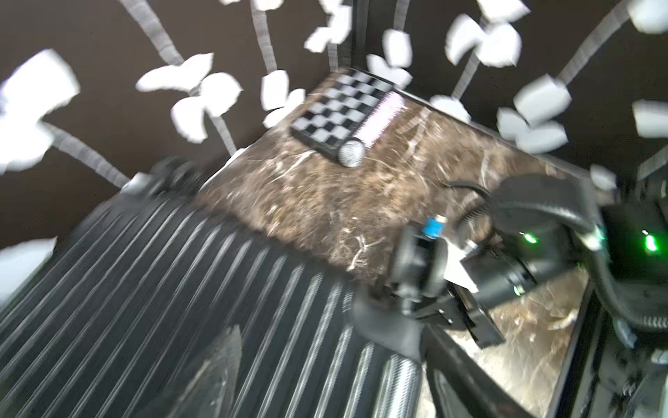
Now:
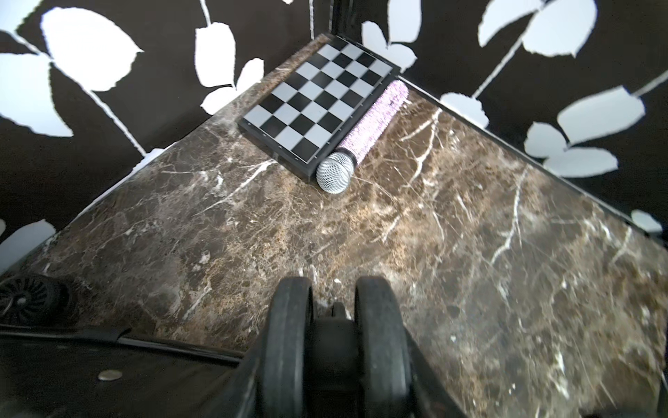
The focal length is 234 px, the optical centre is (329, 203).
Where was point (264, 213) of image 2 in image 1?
[307, 181]
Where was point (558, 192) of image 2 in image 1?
[519, 160]
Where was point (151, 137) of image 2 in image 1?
[239, 141]
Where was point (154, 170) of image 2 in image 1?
[242, 160]
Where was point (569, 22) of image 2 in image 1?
[503, 43]
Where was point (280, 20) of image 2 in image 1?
[314, 62]
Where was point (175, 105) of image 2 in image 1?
[253, 121]
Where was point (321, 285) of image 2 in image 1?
[345, 221]
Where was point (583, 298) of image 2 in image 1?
hidden
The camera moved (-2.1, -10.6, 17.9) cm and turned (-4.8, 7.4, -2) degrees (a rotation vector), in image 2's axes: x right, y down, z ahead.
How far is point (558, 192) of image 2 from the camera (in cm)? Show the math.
Match in image 1: (519, 160)
Lens distortion: small
Without the rotation = (519, 160) rotated by (4.8, -7.4, 2) degrees = (478, 150)
Disparity in x = 478 - 558 = -80 px
Pixels from centre = 478 - 329 = 149 px
Depth = (focal length * move right - pixels from centre * move ahead) / disparity = (234 * (-2.1) - 149 * 17.9) / (-80) = (-491.4 - 2667.1) / (-80) = -3158.5 / (-80) = 39.5 cm
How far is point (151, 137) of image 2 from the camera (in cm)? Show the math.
Match in image 1: (239, 141)
Lens distortion: small
Without the rotation = (239, 141) rotated by (4.8, -7.4, 2) degrees = (202, 111)
Disparity in x = 202 - 151 = 51 px
Pixels from centre = 202 - 329 = -127 px
Depth = (focal length * move right - pixels from centre * move ahead) / disparity = (234 * (-2.1) - (-127) * 17.9) / 51 = (-491.4 - (-2273.3)) / 51 = 1781.9 / 51 = 34.9 cm
